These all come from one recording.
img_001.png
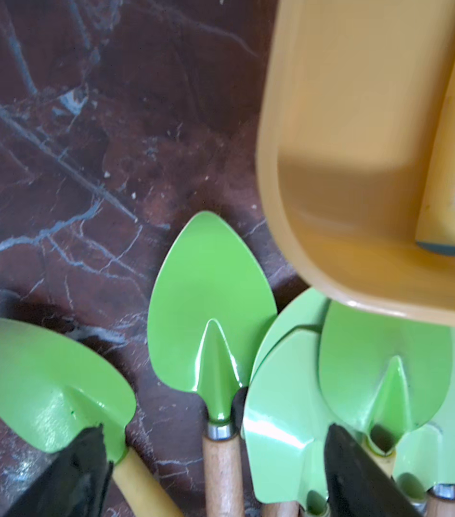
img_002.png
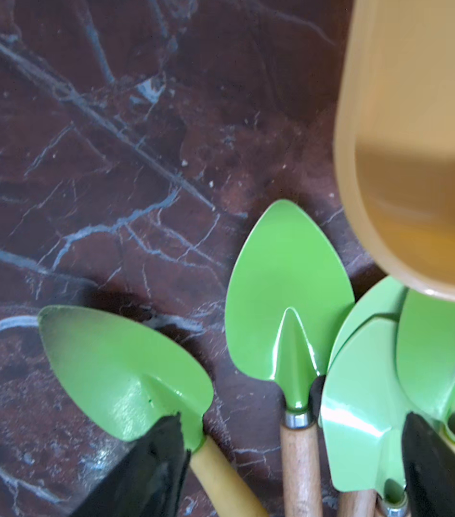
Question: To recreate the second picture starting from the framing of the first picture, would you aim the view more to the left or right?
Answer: left

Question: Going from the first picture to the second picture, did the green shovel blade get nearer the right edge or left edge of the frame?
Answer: right edge

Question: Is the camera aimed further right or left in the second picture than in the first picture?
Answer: left

